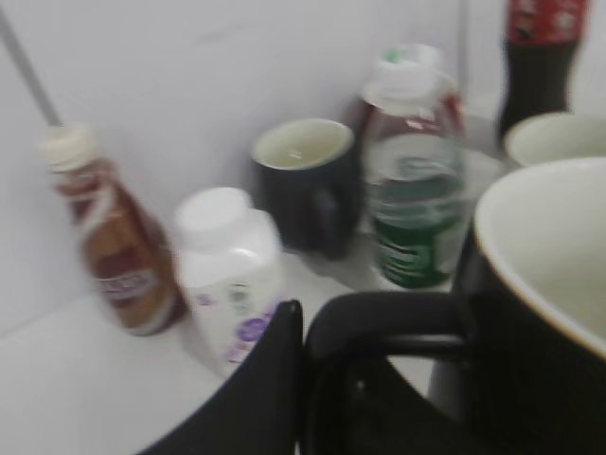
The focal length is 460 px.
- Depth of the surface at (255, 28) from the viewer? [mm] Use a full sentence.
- The surface at (255, 28) appears at a camera distance of 387mm.
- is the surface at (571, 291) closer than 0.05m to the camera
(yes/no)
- No.
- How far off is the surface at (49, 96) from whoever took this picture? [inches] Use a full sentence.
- The camera sees the surface at (49, 96) at a depth of 13.1in.
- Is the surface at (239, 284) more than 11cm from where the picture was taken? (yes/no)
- Yes.
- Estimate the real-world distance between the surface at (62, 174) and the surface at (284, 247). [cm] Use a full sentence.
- The distance separating the surface at (62, 174) and the surface at (284, 247) is roughly 18.2cm.
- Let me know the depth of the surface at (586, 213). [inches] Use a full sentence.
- From the viewpoint of this photo, the surface at (586, 213) is 4.4in away.
